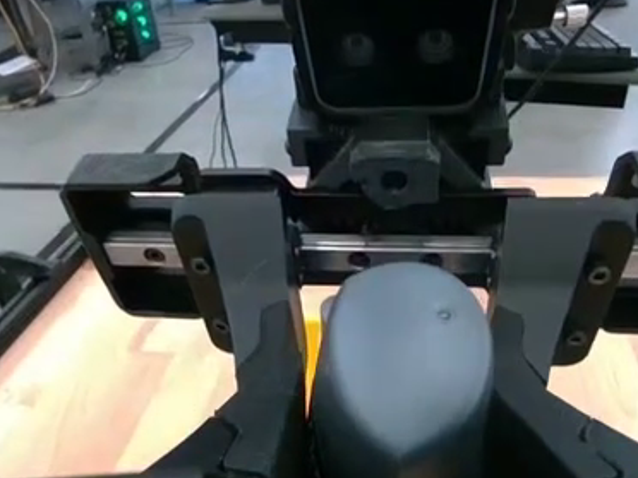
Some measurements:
Report the depth value at pixel (x=583, y=271).
a: 13 centimeters
b: 23 centimeters
c: 7 centimeters
d: 42 centimeters
-> a
Report the depth value at pixel (x=42, y=228).
a: 242 centimeters
b: 779 centimeters
c: 1397 centimeters
d: 435 centimeters
-> a
Find the distance between pixel (x=93, y=381) and pixel (x=235, y=4).
a: 28 centimeters
b: 136 centimeters
c: 48 centimeters
d: 81 centimeters
-> d
Tell me how far into the scene pixel (x=93, y=381) sits, measured from the camera.
a: 13 centimeters
b: 24 centimeters
c: 45 centimeters
-> c
Pixel (x=355, y=240): less than 20 centimeters from camera?
a: Yes
b: No
-> a
What is the depth value of pixel (x=66, y=269)?
a: 40 centimeters
b: 57 centimeters
-> b
Give me the range from the camera to pixel (x=213, y=110).
a: 1571 centimeters
b: 955 centimeters
c: 581 centimeters
d: 353 centimeters
-> d
How far away does pixel (x=235, y=4) sit from the point where this was shot?
a: 104 centimeters
b: 55 centimeters
-> a
